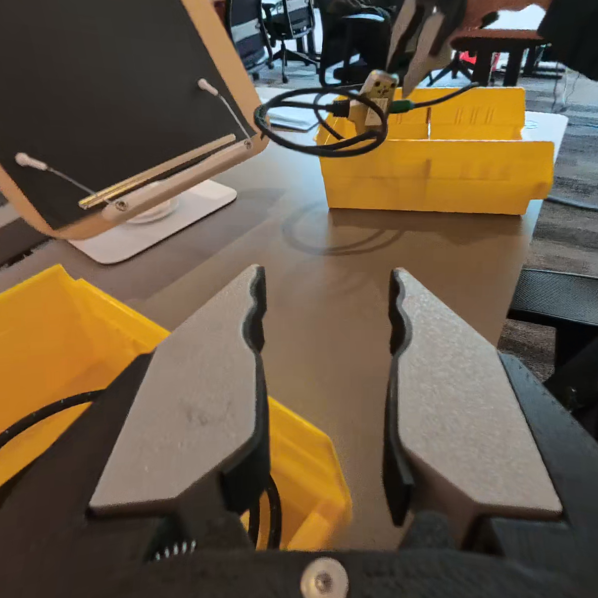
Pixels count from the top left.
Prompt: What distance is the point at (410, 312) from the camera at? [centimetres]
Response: 10.4

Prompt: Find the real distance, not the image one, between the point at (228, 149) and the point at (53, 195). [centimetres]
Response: 20.5

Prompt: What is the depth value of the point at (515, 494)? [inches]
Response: 2.4

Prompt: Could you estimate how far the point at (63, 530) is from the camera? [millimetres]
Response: 61

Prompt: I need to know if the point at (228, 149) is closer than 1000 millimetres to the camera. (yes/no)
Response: yes

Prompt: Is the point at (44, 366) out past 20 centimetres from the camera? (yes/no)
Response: yes

